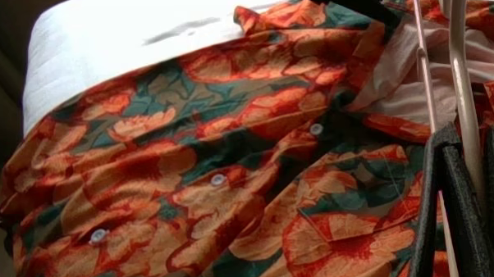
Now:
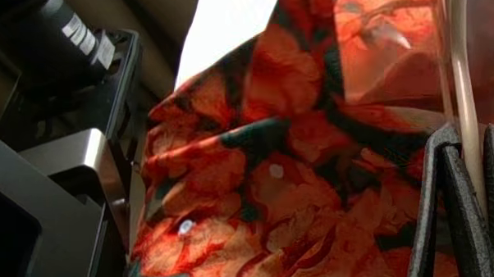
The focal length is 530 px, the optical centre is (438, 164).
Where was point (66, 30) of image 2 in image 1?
out of view
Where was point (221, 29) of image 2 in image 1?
[74, 75]
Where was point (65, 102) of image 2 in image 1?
out of view
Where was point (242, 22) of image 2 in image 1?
[99, 68]
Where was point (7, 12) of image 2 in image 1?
out of view
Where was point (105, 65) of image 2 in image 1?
out of view
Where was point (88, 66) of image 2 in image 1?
out of view
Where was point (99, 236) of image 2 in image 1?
out of view
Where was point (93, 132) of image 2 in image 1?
out of view
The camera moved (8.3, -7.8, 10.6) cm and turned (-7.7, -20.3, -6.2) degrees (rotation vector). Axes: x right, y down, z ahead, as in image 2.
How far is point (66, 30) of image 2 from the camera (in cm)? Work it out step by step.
In image 1: out of view, so can't triangulate
Estimated depth: about 60.6 cm
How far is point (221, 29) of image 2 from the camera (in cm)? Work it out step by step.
In image 1: (74, 75)
Lens distortion: small
Without the rotation = (74, 75) rotated by (7.7, 20.3, 6.2) degrees = (310, -7)
Disparity in x = 310 - 221 = 89 px
Pixels from centre = 310 - 438 = -128 px
Depth = (focal length * move right - pixels from centre * move ahead) / disparity = (530 * 8.3 - (-128) * 10.6) / 89 = (4399 - (-1356.8)) / 89 = 5755.8 / 89 = 64.7 cm
